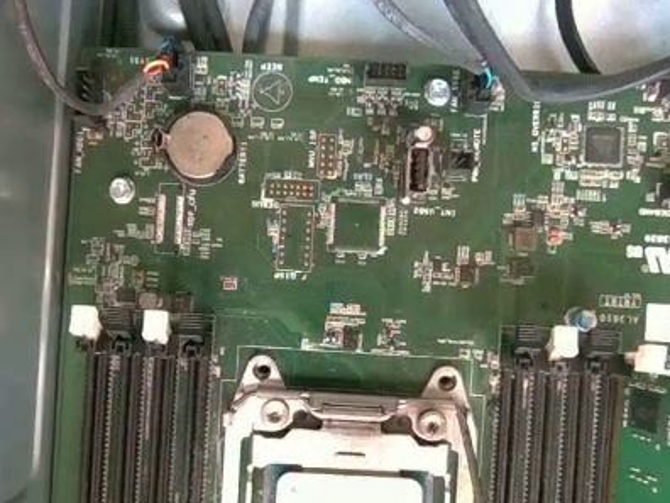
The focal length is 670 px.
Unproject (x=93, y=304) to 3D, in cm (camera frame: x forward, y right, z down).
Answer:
(20.2, -7.4, 1.6)

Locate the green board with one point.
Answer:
(359,222)

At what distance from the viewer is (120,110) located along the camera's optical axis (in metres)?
0.208

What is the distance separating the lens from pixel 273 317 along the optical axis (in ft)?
0.666

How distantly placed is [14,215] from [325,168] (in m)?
0.089

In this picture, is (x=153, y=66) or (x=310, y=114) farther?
(x=310, y=114)

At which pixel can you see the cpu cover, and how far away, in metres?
[293,419], 0.196 metres

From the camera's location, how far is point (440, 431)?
193 millimetres

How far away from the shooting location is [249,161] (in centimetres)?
20.7

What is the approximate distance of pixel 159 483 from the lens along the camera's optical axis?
19.5 cm

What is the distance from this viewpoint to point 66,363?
7.88 inches

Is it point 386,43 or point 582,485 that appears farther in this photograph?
point 386,43

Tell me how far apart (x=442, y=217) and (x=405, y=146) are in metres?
0.024

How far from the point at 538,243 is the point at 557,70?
59mm

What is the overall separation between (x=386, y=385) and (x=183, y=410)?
62mm

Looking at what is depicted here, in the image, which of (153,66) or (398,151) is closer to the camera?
(153,66)

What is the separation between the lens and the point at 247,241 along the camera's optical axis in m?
0.205

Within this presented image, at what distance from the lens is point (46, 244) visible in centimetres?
19.7

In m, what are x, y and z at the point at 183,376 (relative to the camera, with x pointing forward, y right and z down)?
(0.200, -0.046, 0.038)
